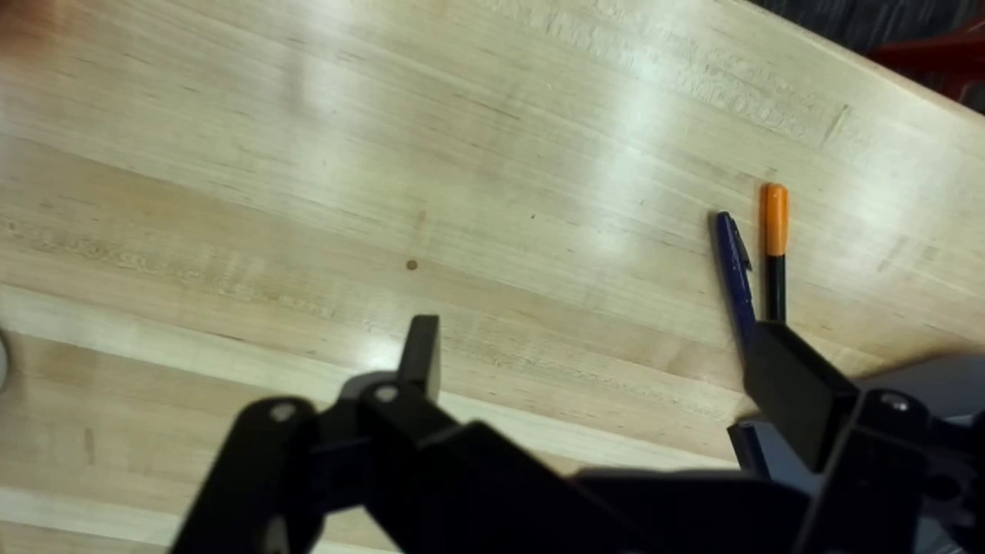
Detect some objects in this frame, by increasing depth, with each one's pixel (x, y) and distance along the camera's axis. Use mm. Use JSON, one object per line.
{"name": "orange and black marker", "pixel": [776, 209], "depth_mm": 321}
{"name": "blue pen", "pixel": [733, 258], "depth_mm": 327}
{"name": "red chair", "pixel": [958, 55], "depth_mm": 1166}

